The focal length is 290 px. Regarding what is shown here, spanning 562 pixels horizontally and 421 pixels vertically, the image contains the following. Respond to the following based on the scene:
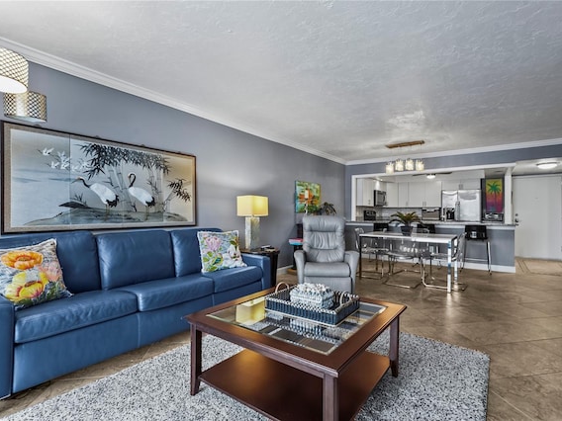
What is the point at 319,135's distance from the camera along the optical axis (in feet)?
16.9

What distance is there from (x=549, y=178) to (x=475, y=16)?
23.3ft

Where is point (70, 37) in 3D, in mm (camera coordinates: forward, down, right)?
(2378, -1359, -1638)

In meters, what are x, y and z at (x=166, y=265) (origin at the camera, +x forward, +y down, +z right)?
(3.11, 0.57, -1.18)

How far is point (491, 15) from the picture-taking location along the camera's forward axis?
1.93 metres

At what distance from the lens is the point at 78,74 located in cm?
287

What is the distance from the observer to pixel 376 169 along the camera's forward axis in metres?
7.02

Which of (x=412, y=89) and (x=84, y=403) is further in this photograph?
(x=412, y=89)

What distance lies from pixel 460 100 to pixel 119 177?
13.0ft

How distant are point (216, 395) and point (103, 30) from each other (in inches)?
106

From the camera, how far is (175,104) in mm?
3668

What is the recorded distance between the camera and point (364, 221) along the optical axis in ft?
23.1

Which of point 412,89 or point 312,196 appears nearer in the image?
point 412,89

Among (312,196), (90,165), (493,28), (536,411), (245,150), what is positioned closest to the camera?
(536,411)

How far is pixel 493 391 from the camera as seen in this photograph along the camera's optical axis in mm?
1826

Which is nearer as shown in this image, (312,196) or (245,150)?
(245,150)

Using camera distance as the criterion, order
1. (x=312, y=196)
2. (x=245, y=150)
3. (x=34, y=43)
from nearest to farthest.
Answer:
(x=34, y=43) → (x=245, y=150) → (x=312, y=196)

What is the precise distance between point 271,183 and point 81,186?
2.89 meters

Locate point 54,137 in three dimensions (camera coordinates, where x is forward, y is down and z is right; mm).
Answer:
(2734, -653, -2021)

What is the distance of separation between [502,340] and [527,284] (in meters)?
2.80

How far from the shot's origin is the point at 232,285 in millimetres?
3124

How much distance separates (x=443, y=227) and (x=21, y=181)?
6.80 meters

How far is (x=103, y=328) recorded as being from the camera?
2.19 m
